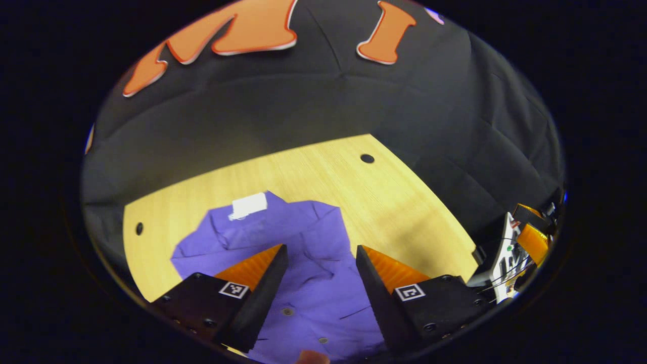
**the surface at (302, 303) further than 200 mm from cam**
Yep

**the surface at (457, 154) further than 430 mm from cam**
Yep

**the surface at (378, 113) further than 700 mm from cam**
Nope

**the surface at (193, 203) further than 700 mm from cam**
Nope

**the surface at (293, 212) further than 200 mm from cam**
Yep

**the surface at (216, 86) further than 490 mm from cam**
Nope

